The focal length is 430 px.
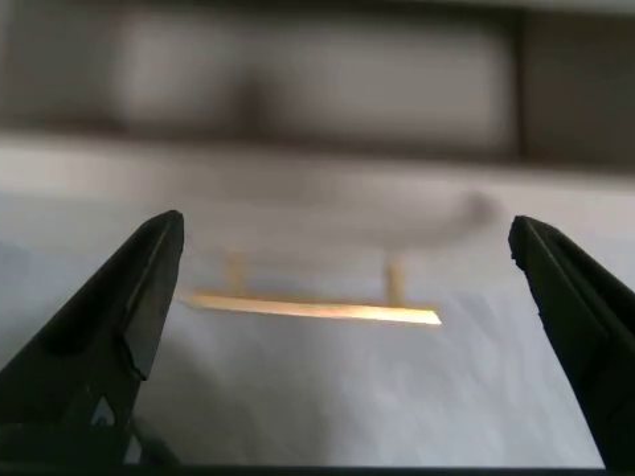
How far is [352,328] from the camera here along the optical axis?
60.9 centimetres

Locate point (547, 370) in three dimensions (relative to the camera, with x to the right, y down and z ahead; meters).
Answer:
(0.321, 0.186, 0.602)

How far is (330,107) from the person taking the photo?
12.82 inches

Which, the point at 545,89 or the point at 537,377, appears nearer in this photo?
the point at 545,89

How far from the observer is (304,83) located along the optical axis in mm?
330

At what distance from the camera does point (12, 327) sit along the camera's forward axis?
631 millimetres

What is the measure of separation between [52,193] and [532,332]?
0.627 m

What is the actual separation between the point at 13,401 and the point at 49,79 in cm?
24.0

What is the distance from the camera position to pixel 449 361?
604 millimetres

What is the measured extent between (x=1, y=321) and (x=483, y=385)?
2.286ft

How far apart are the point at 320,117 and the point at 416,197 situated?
18.7 cm

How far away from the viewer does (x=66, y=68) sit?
0.263 metres

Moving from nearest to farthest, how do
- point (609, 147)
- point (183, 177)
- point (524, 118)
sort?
point (183, 177) → point (609, 147) → point (524, 118)

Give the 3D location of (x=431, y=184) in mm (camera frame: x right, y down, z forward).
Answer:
(41, -19, 154)

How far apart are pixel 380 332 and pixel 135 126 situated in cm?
42.3

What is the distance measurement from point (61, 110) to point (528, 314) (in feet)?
1.990

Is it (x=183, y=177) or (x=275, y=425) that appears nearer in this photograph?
(x=183, y=177)

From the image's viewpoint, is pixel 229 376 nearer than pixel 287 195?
No

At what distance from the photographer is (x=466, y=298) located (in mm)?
622

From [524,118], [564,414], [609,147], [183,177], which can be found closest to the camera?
[183,177]

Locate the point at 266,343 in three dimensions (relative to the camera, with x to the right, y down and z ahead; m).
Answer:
(-0.071, 0.148, 0.612)

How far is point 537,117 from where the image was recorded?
0.290 meters

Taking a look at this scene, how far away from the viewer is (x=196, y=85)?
33.3 centimetres
